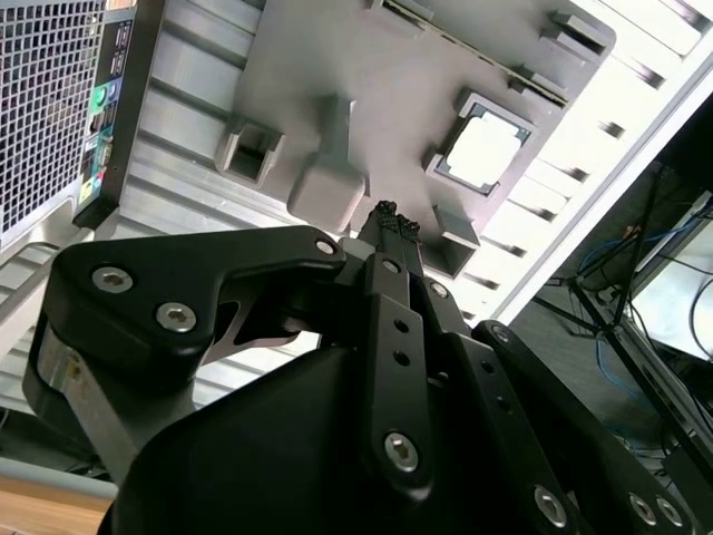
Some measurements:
Is pixel (478, 154) more than 400 millimetres from where the picture was taken? (yes/no) no
In this photo, does pixel (75, 253) lie less than 50 millimetres from the point the shot was taken from? (yes/no) no
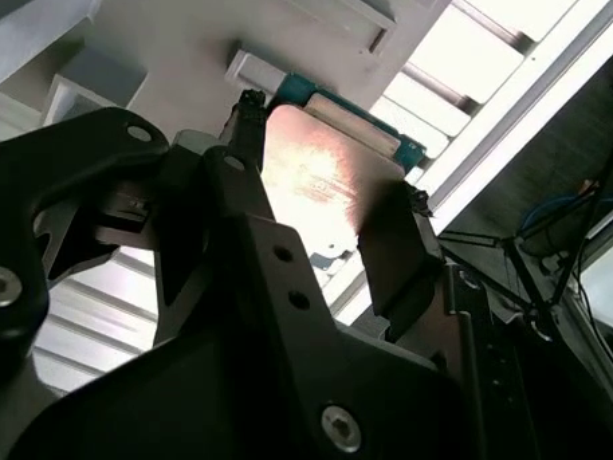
Is pixel (86, 43) more than 100 millimetres from where the picture was taken? (yes/no) yes
In this photo, does pixel (172, 31) lie less than 200 millimetres from the point the shot was taken from? (yes/no) no
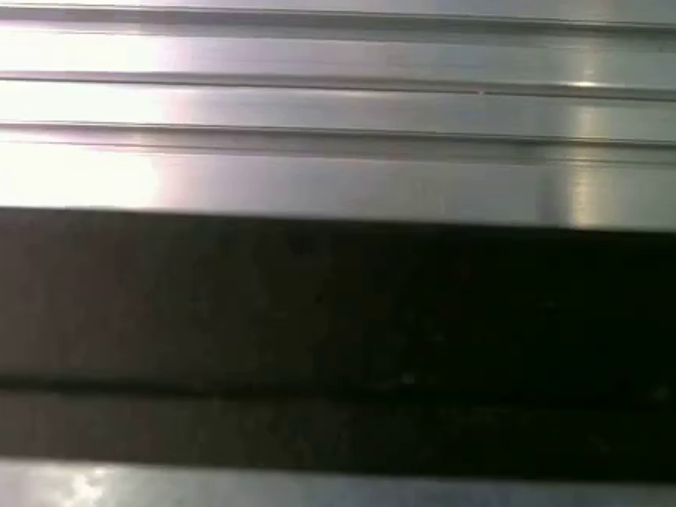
Is pixel (70, 36) more than 100 millimetres from where the picture was taken? (yes/no) yes
In this photo, does pixel (361, 129) lie less than 90 millimetres from the point the shot was taken from? (yes/no) no
